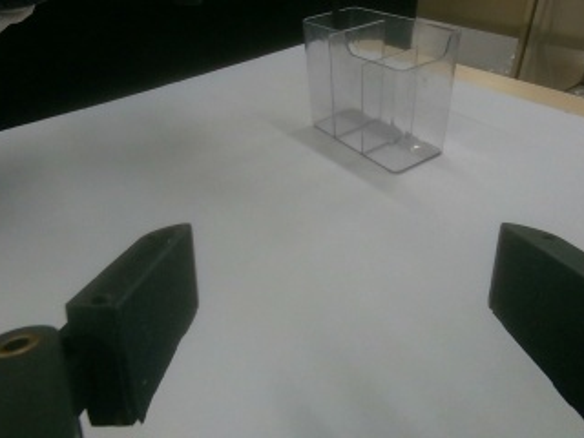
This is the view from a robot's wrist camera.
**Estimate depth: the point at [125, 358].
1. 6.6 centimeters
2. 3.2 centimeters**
1

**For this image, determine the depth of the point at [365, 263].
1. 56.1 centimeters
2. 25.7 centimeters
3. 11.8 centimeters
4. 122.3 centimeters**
2

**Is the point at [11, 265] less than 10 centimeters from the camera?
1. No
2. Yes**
1

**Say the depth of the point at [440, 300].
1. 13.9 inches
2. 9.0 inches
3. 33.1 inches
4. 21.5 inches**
2

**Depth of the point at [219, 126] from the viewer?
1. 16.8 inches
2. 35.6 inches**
1

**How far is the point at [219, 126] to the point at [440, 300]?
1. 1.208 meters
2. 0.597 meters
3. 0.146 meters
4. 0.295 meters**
4

